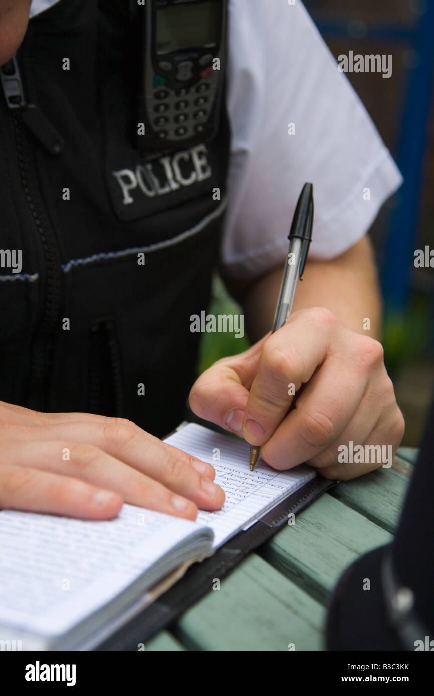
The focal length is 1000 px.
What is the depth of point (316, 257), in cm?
63.1
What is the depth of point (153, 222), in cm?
55.6
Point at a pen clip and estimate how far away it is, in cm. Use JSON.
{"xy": [305, 241], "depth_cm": 49.4}
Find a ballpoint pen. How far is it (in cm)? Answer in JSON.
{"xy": [293, 269], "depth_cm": 48.7}
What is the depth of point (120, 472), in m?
0.406
